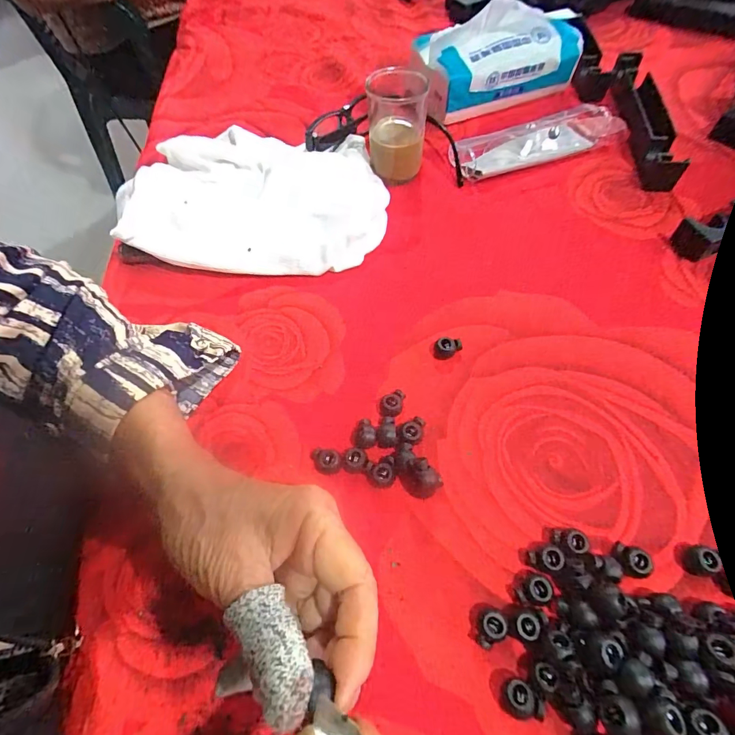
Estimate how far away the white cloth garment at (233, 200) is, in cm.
36.4
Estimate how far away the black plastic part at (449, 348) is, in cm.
29.0
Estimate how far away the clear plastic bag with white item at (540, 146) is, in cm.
39.4
